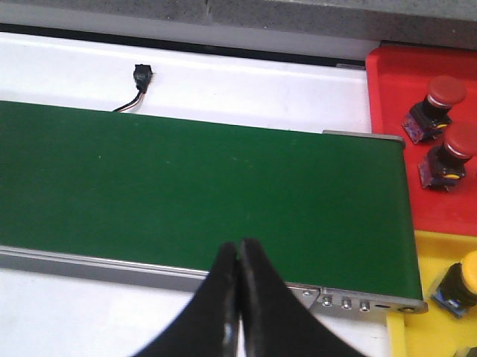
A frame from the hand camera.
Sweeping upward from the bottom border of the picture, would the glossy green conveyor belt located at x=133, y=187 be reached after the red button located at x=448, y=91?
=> No.
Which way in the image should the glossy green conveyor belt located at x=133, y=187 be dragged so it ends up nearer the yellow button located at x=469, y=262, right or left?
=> Right.
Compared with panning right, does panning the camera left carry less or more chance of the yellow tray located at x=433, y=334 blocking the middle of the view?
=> Less.
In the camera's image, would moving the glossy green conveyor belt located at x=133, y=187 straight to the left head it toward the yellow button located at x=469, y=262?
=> No.
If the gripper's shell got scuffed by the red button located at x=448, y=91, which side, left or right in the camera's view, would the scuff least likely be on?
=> Left.
